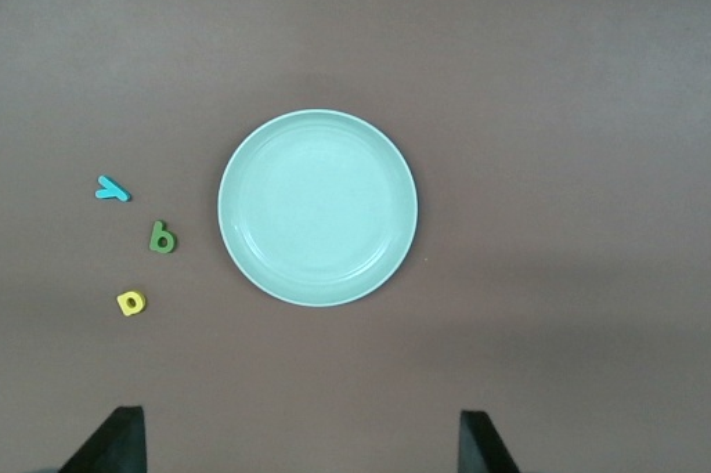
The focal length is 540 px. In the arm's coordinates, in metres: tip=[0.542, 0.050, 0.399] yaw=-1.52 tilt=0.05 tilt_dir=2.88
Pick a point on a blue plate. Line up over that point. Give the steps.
Blue plate: pixel (318, 208)
Going straight down, the gripper lands at: (333, 224)
Gap right in the image ~ -0.014 m
Gap up in the image ~ 0.018 m
Image right, in the arm's axes = (cos(yaw), sin(yaw)) = (cos(-1.52), sin(-1.52)) = (0.051, -0.999)
Image up, in the arm's axes = (-sin(yaw), cos(yaw)) = (0.999, 0.051)
Move = gap right * image right + gap up * image up = -0.014 * (0.051, -0.999) + 0.018 * (0.999, 0.051) = (0.017, 0.015) m
Goal = tip + move = (0.542, 0.050) + (0.017, 0.015) = (0.559, 0.065) m
Distance to move = sqrt(0.017**2 + 0.015**2) = 0.023 m
Lined up before the move (within 0.02 m)? 0.023 >= 0.02, so no
